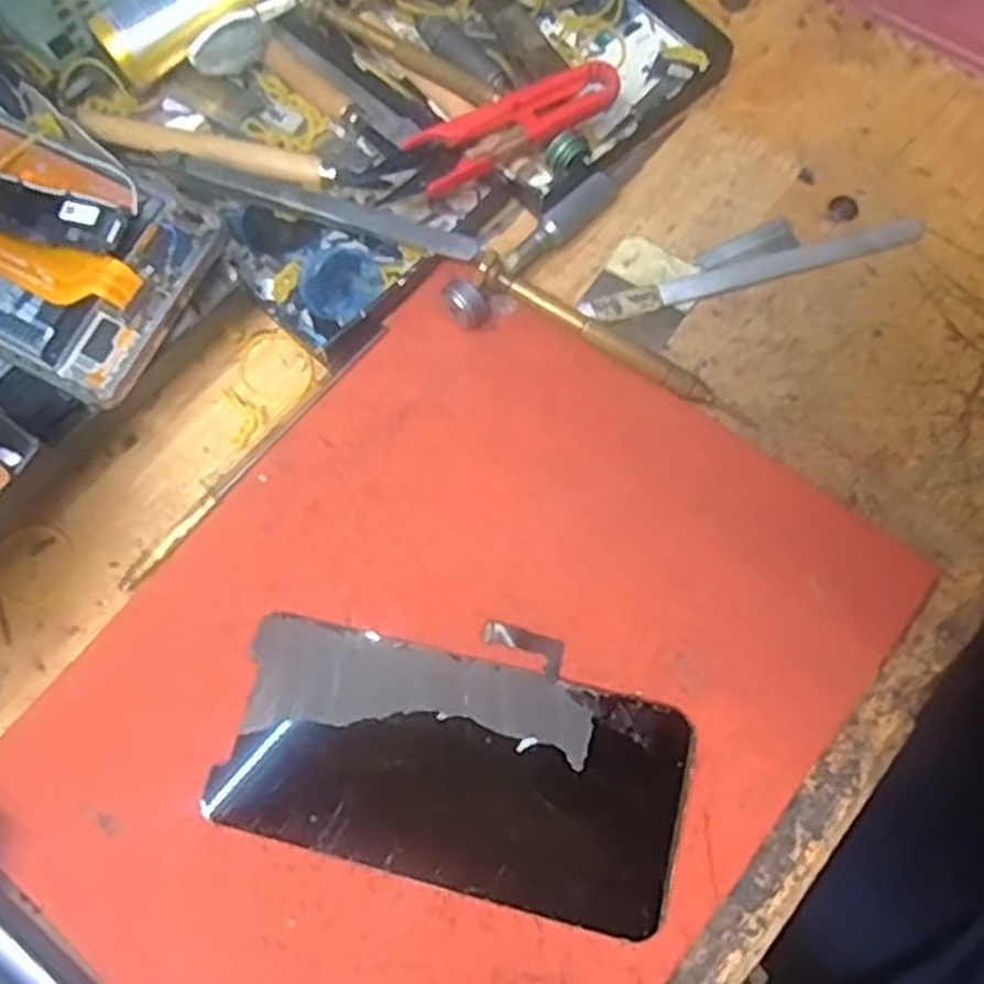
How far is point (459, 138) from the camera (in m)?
0.316
